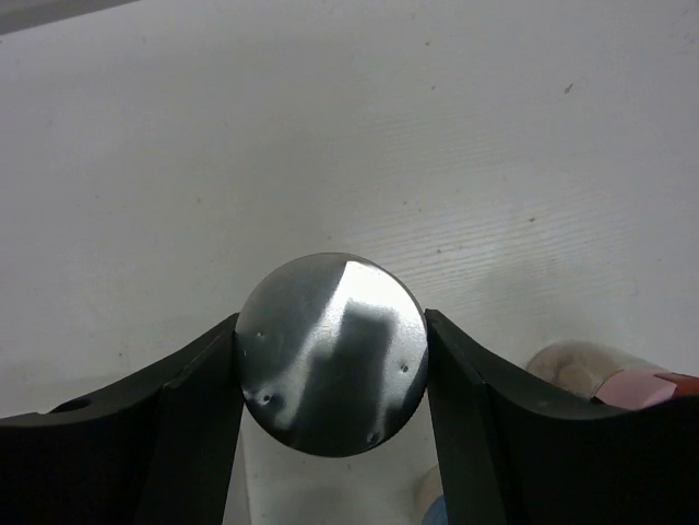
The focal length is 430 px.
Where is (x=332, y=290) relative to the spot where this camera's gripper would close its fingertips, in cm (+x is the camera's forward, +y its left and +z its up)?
(-2.9, 0.0, 1.3)

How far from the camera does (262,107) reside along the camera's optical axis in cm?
29.5

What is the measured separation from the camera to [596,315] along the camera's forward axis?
25.7cm

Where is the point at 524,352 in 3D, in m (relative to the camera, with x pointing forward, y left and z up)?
(0.258, -0.104, -0.052)

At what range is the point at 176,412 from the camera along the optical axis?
0.084 meters

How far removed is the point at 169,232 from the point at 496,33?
0.258 m

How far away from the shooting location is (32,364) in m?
0.287

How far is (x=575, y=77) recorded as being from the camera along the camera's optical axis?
10.91 inches

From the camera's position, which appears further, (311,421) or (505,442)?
(311,421)

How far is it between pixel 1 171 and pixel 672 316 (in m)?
0.459

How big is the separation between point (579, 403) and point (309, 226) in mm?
225

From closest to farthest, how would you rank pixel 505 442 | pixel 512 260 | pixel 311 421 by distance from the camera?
pixel 505 442 → pixel 311 421 → pixel 512 260

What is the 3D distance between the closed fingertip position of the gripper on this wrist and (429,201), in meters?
0.150

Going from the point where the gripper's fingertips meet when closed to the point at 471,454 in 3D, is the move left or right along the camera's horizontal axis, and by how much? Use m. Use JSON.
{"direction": "right", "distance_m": 0.030}

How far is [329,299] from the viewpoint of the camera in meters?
0.120

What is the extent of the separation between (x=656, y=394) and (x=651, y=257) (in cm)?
13.9

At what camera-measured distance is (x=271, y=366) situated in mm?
118

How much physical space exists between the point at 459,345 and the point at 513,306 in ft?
0.559

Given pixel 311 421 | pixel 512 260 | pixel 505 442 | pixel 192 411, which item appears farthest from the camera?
pixel 512 260

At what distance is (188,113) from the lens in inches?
11.81

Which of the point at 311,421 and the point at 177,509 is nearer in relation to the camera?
the point at 177,509

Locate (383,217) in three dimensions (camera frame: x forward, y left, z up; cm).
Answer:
(27.7, -2.1, 3.2)

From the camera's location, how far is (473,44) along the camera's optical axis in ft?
0.941

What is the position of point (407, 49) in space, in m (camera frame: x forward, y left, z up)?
(0.291, -0.038, 0.147)

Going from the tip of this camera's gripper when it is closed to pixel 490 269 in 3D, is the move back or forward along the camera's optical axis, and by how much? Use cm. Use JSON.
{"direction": "forward", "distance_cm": 11.7}

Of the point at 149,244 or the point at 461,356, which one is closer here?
the point at 461,356

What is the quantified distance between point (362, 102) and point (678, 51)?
8.10 inches
